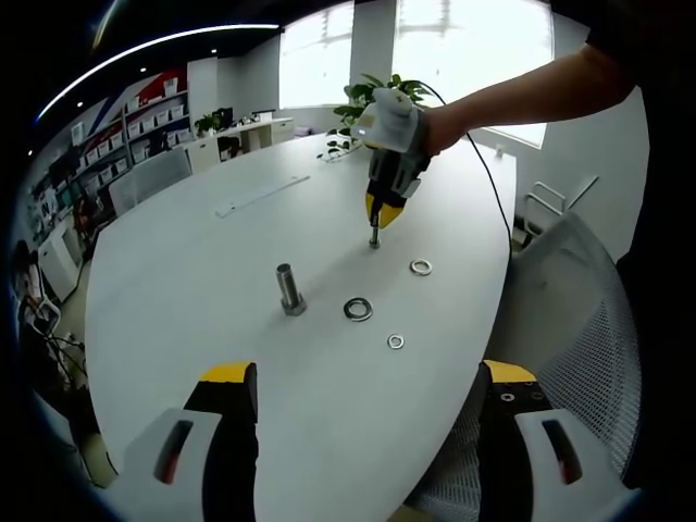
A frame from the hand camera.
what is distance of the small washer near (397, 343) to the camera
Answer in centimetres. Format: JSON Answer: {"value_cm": 24.7}
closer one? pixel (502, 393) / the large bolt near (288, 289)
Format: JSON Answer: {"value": "pixel (502, 393)"}
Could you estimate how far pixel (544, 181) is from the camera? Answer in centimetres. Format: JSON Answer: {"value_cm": 179.1}
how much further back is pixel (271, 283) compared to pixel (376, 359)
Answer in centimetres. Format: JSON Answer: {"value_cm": 7.9}
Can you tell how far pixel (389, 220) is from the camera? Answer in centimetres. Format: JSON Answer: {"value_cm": 32.4}
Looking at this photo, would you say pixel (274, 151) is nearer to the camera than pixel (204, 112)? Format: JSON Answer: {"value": true}
